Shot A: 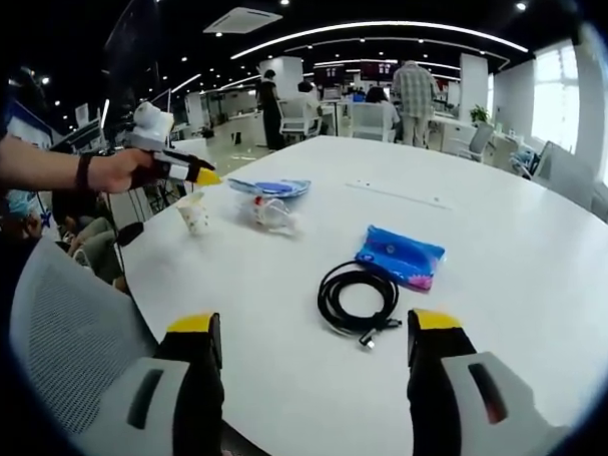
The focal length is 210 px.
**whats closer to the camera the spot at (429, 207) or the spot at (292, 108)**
the spot at (429, 207)

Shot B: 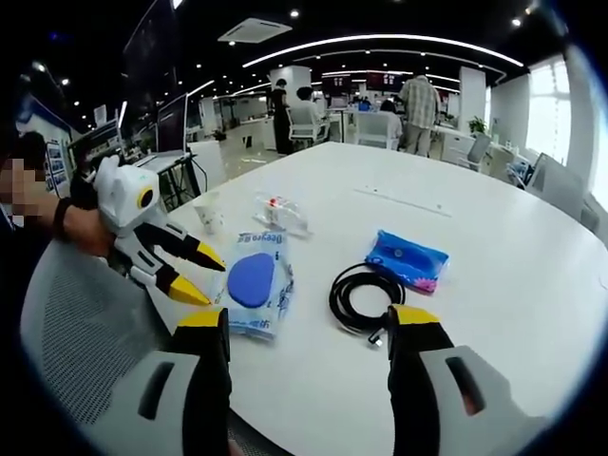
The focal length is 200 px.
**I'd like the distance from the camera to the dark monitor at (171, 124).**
around 0.61 m

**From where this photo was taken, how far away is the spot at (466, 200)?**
around 0.49 m

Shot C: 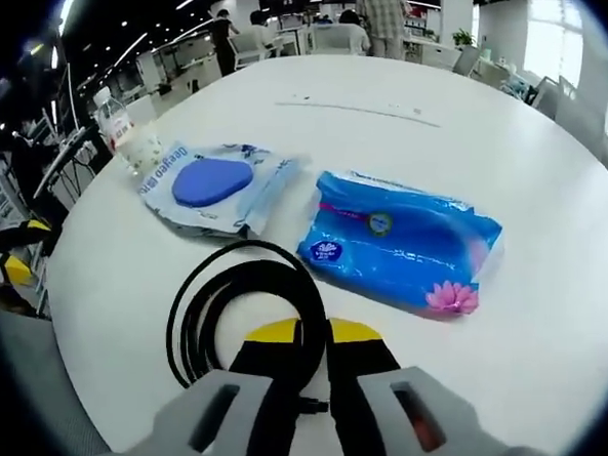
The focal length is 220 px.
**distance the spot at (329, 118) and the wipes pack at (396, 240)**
around 0.23 m

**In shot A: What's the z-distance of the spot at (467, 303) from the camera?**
around 0.22 m

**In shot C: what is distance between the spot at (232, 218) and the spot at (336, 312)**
around 0.11 m

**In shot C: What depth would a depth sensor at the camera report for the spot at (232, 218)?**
around 0.17 m

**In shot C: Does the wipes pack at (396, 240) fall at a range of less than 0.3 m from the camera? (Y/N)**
Y

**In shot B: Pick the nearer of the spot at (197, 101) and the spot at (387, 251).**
the spot at (387, 251)

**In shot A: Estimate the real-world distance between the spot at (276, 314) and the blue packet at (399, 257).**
around 0.20 m

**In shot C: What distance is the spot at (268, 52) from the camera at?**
around 2.03 m

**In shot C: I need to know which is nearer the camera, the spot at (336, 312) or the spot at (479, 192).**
the spot at (336, 312)

